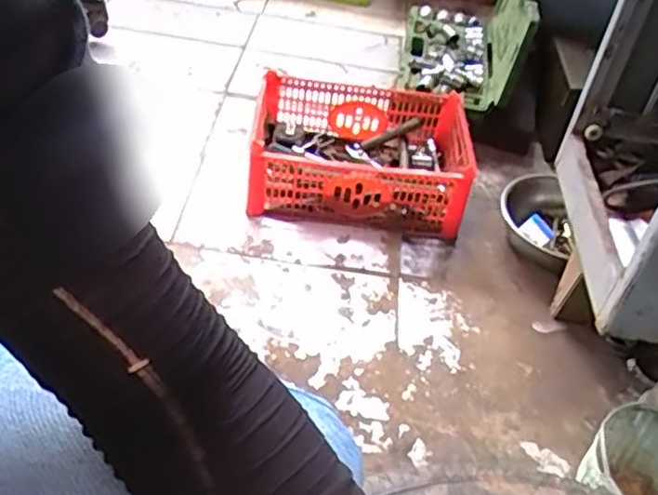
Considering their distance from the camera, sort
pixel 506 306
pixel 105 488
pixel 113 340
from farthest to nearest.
pixel 506 306, pixel 105 488, pixel 113 340

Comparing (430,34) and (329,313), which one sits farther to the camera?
(430,34)

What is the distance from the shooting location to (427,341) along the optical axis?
1.067 meters

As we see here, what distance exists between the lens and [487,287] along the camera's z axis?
116.0 cm

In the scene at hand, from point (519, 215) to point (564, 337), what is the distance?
256 millimetres

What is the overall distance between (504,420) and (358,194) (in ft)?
1.416

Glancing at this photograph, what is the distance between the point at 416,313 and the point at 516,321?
16.3cm

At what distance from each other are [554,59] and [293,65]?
1.788 feet

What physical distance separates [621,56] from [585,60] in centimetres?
11.3

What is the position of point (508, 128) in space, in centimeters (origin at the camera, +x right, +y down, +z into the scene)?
(36.2, -23.8, 136.9)

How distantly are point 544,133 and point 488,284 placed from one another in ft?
1.406

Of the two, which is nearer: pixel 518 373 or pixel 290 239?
pixel 518 373

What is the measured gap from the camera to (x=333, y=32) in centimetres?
160.8

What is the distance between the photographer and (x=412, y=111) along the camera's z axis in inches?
50.67

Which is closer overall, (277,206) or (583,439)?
(583,439)

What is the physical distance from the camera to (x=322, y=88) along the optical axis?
1.262 meters

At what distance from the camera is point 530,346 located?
1.084m

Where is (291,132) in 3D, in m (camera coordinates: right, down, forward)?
(-0.070, -0.215, 1.273)

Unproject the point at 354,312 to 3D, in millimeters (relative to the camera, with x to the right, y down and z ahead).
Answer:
(41, 102, 1079)

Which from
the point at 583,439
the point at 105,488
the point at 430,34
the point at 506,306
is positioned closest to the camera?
the point at 105,488

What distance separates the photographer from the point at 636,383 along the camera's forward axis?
3.393ft

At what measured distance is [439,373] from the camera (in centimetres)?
102.6

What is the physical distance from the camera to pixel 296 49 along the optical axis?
153.7 cm
